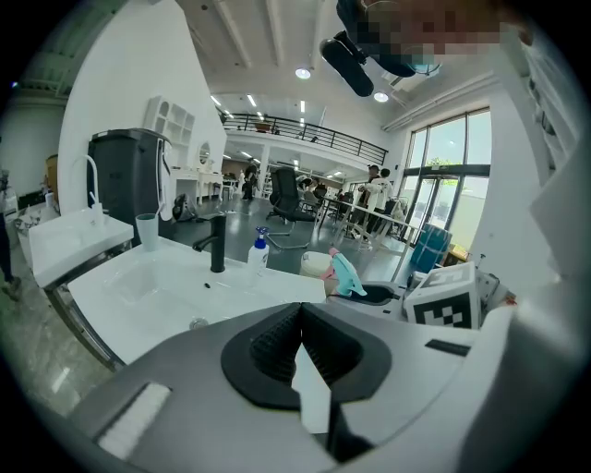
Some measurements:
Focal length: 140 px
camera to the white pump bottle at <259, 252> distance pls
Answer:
14.0 inches
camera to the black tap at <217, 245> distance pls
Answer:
14.2 inches
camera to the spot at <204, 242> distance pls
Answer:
11.8 inches
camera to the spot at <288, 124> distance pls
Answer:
192.0 inches
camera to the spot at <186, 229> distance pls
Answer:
60.9 inches
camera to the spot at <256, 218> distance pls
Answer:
108.3 inches
